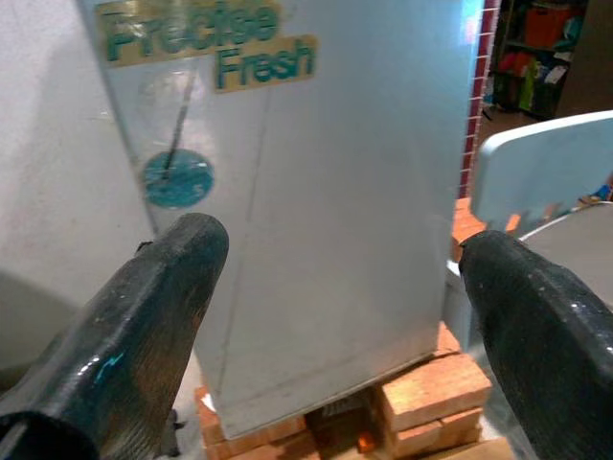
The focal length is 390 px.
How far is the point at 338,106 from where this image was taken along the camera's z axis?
43.8 cm

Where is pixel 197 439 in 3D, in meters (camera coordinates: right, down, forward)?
(-0.248, 0.482, 0.875)

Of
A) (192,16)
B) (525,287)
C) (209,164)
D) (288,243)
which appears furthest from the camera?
(288,243)

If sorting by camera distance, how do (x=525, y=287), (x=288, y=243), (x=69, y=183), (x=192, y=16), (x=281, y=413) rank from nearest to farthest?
(x=525, y=287) < (x=192, y=16) < (x=288, y=243) < (x=281, y=413) < (x=69, y=183)

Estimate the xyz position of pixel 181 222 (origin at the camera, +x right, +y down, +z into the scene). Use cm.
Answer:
(-3.2, -0.1, 10.0)

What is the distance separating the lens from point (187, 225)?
0.316ft

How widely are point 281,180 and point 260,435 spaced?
0.57 meters

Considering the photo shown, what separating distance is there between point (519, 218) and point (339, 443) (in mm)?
606

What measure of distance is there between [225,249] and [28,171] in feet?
2.98

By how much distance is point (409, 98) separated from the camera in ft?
1.55

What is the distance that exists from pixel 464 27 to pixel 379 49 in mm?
120

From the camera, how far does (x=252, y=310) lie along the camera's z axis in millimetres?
527

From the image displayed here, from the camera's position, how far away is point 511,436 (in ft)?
2.71

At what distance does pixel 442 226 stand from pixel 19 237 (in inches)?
35.31

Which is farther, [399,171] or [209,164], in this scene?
[399,171]

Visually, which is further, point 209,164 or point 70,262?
point 70,262

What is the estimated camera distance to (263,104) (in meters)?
0.40

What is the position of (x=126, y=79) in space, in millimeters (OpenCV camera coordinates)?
(-163, -135, 347)

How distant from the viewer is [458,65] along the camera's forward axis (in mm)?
482

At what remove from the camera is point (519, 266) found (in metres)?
0.08

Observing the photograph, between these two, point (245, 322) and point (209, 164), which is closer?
point (209, 164)

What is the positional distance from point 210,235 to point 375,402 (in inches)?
31.52

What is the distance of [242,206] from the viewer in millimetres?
447
